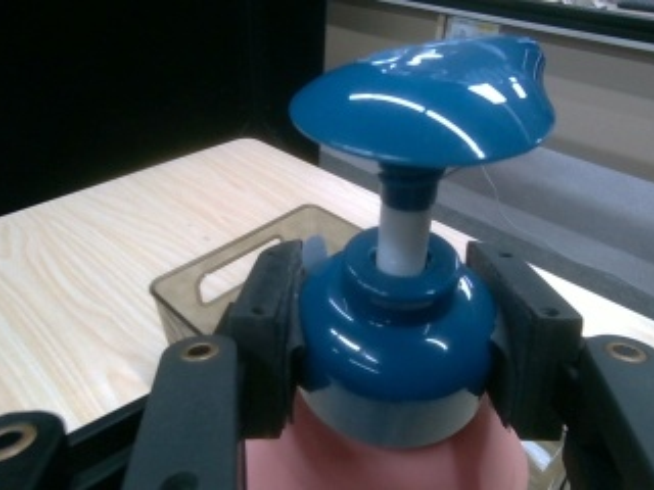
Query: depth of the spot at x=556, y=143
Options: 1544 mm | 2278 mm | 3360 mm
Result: 1544 mm
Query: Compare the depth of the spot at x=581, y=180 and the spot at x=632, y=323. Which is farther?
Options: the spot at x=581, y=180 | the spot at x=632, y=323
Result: the spot at x=581, y=180
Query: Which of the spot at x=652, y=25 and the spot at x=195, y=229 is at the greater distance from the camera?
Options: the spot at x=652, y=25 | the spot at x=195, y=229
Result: the spot at x=652, y=25
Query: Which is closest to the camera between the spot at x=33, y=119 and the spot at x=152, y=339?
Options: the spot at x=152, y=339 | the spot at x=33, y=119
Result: the spot at x=152, y=339
